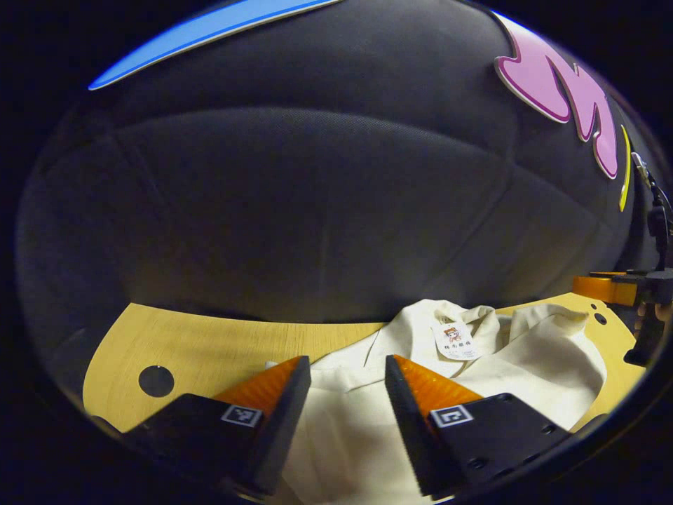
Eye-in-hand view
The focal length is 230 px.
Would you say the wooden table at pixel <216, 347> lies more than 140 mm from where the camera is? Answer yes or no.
yes
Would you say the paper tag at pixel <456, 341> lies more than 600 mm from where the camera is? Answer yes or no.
no
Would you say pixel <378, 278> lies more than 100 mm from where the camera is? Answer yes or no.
yes
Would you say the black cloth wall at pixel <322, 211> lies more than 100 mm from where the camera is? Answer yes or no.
yes
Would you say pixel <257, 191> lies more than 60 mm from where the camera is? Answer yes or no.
yes
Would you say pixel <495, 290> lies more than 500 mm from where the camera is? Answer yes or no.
no
